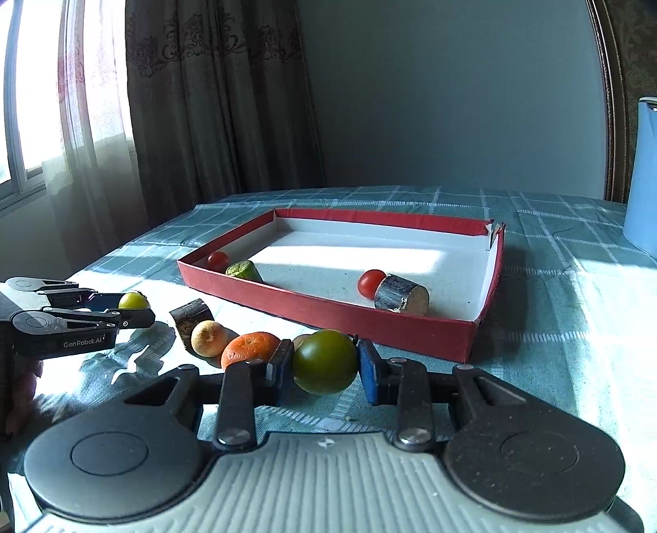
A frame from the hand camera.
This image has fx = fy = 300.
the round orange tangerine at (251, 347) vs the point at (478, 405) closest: The point at (478, 405)
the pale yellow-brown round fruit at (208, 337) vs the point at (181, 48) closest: The pale yellow-brown round fruit at (208, 337)
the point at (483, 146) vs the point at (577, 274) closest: The point at (577, 274)
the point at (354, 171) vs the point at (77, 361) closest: The point at (77, 361)
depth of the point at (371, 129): 118.4 cm
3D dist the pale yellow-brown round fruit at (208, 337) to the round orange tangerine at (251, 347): 5.4 cm
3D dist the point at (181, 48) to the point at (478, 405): 119.5 cm
